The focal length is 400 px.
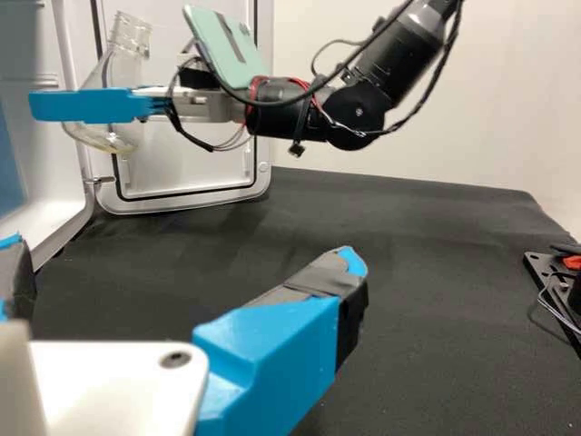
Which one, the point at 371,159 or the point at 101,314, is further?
the point at 371,159

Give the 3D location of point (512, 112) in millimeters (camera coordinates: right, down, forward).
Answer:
(424, -203, 778)

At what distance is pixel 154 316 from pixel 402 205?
46.9cm

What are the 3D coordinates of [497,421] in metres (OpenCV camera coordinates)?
(0.154, 0.149, 0.304)

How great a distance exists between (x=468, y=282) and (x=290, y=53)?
545mm

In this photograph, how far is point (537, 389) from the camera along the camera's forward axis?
337mm

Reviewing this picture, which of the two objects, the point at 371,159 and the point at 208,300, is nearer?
the point at 208,300

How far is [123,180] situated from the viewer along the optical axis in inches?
23.25

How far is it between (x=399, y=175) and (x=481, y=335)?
504 millimetres

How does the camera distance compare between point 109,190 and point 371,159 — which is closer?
point 109,190

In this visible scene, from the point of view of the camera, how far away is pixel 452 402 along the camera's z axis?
12.49 inches

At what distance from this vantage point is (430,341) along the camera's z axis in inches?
15.03

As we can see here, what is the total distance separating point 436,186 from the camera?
0.81 metres

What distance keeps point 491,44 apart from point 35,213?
0.79m

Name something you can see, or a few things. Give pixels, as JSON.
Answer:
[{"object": "flask", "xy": [125, 68]}]

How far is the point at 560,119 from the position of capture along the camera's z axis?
771 mm

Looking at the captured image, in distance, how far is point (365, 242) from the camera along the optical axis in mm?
569

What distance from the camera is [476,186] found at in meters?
0.83
